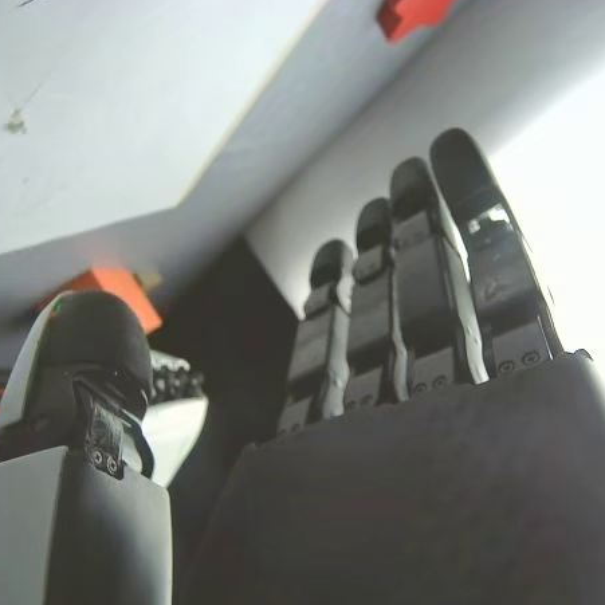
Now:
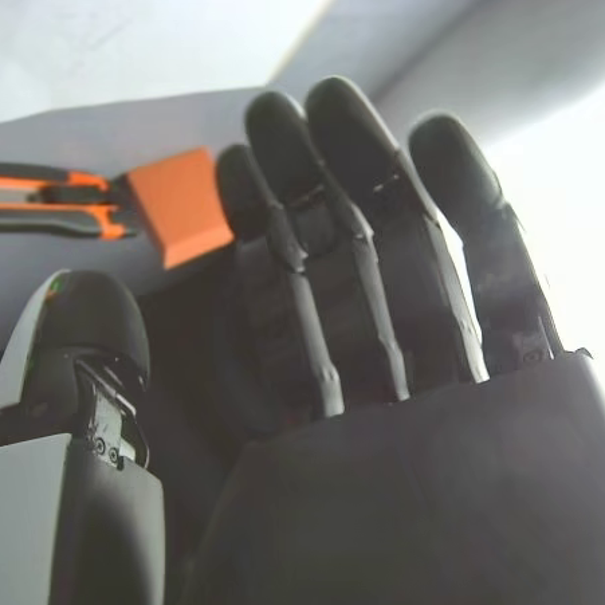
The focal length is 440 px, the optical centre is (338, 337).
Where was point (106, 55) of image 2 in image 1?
[34, 216]
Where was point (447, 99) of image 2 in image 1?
[339, 195]
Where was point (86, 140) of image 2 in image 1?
[22, 269]
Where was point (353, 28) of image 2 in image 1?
[246, 157]
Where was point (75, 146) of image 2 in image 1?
[12, 275]
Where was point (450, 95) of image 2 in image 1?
[341, 192]
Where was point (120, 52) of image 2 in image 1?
[45, 212]
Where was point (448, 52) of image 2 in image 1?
[335, 159]
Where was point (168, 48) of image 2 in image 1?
[86, 202]
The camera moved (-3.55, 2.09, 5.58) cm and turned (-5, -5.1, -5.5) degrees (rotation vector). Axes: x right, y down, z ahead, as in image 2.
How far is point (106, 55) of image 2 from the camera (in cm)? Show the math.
In image 1: (34, 216)
Lens distortion: small
Without the rotation = (34, 216) rotated by (5, 5.1, 5.5) degrees = (95, 155)
Parallax in y = 155 - 55 = 100 px
Pixels from centre = 155 - 337 = -182 px
Depth = (focal length × move down - pixels from centre × move ahead) / parallax = (440 × 2.09 - (-182) × 5.58) / 100 = (919.6 - (-1015.56)) / 100 = 1935.16 / 100 = 19.4 cm
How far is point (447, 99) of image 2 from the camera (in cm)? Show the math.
In image 1: (339, 195)
Lens distortion: small
Without the rotation = (339, 195) rotated by (5, 5.1, 5.5) degrees = (395, 153)
Parallax in y = 153 - 99 = 54 px
Pixels from centre = 153 - 337 = -184 px
Depth = (focal length × move down - pixels from centre × move ahead) / parallax = (440 × 2.09 - (-184) × 5.58) / 54 = (919.6 - (-1026.72)) / 54 = 1946.32 / 54 = 36.0 cm
